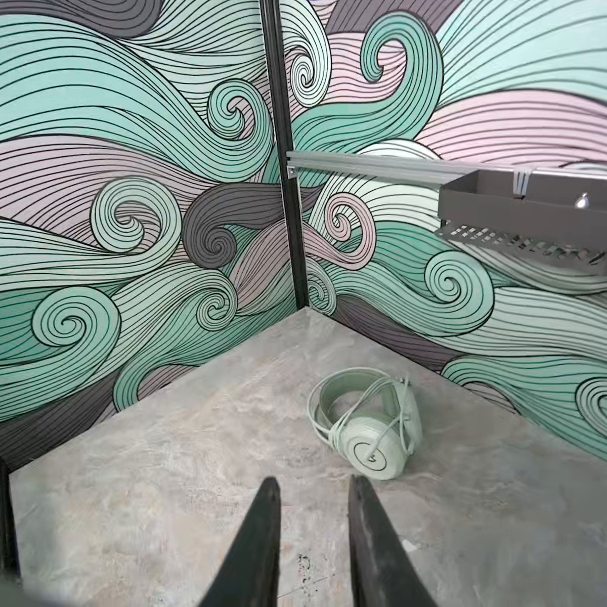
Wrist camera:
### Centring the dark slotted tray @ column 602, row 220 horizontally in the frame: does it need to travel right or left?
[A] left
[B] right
A

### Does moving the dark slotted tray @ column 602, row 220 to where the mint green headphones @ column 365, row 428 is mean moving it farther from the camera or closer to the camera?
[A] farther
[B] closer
A

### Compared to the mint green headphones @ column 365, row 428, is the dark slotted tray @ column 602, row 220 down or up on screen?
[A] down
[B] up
B

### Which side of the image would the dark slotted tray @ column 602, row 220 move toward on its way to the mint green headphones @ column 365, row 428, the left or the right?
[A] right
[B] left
B

